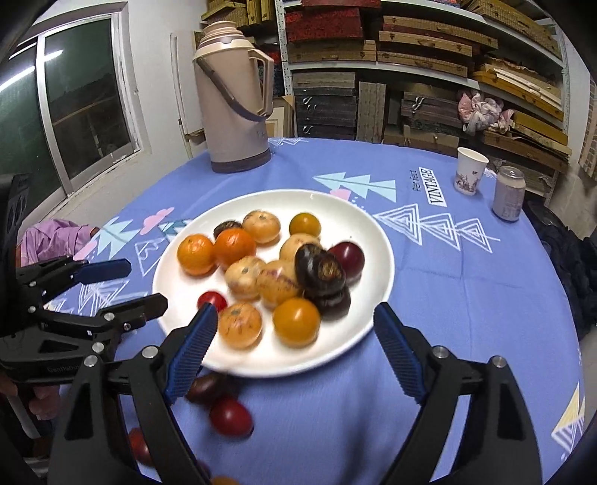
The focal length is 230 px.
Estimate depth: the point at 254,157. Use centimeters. about 50.9 centimetres
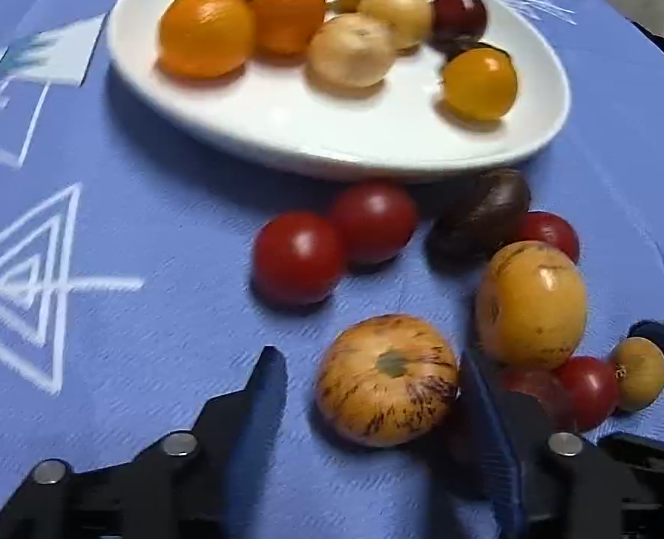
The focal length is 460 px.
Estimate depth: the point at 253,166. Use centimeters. about 19.1 centimetres
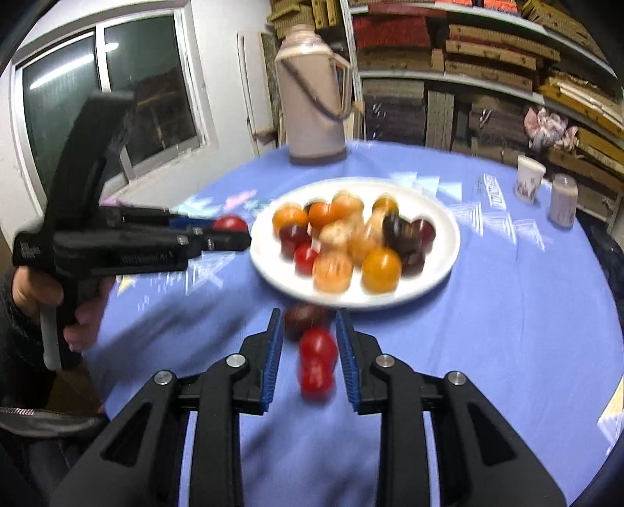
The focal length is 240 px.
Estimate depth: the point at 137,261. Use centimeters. about 10.1 centimetres
